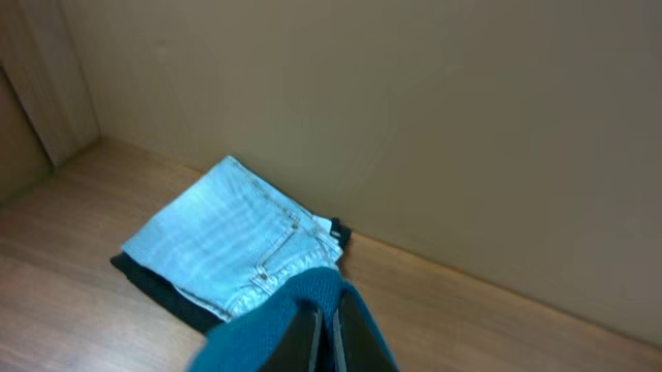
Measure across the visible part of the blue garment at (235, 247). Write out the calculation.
Actual size ≈ 21.8 cm
Opposite edges: (197, 303), (276, 190)
Apparent size = sqrt((276 - 197)^2 + (303 - 190)^2) = 138 px
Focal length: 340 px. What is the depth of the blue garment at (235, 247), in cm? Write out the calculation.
Distance = focal length * actual size / apparent size = 340 * 21.8 / 138 = 53.7 cm
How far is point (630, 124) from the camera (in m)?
0.367
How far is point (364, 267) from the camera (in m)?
0.601
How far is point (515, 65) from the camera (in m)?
0.364
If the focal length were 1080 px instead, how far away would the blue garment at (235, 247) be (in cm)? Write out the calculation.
Distance = focal length * actual size / apparent size = 1080 * 21.8 / 138 = 170.6 cm
